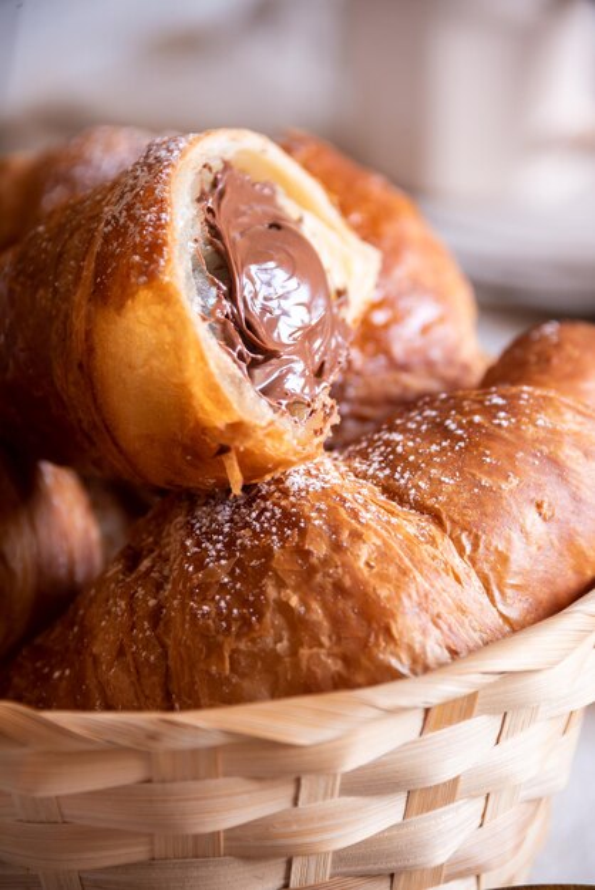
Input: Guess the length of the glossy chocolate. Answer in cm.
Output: around 4.9 centimetres
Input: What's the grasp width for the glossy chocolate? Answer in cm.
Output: Roughly 2.3 centimetres.
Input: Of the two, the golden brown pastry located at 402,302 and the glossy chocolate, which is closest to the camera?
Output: The glossy chocolate sits closer.
